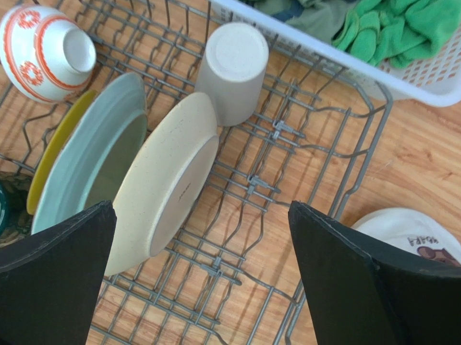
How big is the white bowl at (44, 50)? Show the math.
True size: about 9.6 cm
Edge pixels: (13, 84), (71, 19)
Size in the image = sqrt((71 - 13)^2 + (84 - 19)^2) = 87 px
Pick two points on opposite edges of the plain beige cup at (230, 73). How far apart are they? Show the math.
True size: about 6.4 cm
Edge pixels: (200, 66), (262, 82)
Size in the image = sqrt((262 - 200)^2 + (82 - 66)^2) = 64 px
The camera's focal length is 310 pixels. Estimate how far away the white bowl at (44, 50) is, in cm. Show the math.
Distance = focal length * true size / size in the image = 310 * 9.6 / 87 = 34.2 cm
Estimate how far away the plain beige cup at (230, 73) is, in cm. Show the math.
Distance = focal length * true size / size in the image = 310 * 6.4 / 64 = 31.0 cm
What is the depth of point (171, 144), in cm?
23.5
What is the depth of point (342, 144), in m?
0.439
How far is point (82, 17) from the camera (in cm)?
44.2
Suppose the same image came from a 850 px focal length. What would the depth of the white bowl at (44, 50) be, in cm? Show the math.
Distance = focal length * true size / size in the image = 850 * 9.6 / 87 = 93.8 cm
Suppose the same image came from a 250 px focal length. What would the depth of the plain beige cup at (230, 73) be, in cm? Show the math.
Distance = focal length * true size / size in the image = 250 * 6.4 / 64 = 25.0 cm
